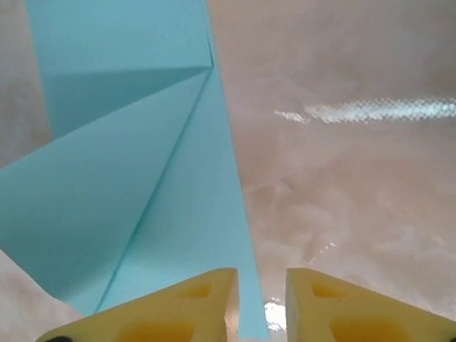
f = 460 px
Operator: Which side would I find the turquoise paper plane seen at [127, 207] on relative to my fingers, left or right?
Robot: left
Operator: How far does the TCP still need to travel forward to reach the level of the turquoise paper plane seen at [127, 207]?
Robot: ~0.081 metres
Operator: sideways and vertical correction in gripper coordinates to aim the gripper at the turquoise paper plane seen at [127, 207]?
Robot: 0.054 metres to the left / 0.040 metres down
